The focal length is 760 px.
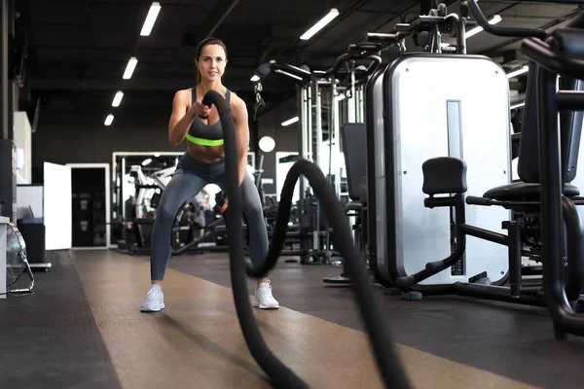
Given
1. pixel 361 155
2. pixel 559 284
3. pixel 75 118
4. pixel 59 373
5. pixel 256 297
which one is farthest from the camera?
pixel 75 118

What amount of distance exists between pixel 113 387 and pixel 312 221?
6.38m

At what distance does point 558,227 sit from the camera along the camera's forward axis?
7.87 feet

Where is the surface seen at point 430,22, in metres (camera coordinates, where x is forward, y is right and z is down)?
(4.66, 0.85, -1.06)

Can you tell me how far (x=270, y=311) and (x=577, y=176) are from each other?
5.89 ft

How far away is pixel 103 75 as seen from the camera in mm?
16188

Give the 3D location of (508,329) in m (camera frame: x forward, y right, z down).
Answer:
(2.72, 0.78, 0.48)

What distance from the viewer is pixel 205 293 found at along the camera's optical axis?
441 cm

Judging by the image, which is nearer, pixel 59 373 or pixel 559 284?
pixel 59 373

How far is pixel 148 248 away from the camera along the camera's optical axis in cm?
1151

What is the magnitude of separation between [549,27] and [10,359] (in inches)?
491

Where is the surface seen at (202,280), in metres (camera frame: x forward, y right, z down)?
(5.50, -0.65, 0.62)

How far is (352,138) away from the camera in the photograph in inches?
204

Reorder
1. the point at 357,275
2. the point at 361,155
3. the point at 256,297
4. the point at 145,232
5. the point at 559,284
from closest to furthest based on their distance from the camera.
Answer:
1. the point at 357,275
2. the point at 559,284
3. the point at 256,297
4. the point at 361,155
5. the point at 145,232

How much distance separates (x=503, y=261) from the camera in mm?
4172

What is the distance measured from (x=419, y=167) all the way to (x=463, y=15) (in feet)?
4.40

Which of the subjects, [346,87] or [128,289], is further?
[346,87]

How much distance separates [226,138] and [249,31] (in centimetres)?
1170

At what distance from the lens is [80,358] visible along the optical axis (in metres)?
2.23

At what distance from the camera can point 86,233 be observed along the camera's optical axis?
1986cm

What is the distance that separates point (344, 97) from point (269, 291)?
5.10 metres

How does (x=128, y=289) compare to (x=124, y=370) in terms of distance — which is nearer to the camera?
(x=124, y=370)

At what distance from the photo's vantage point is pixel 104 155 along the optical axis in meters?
19.2
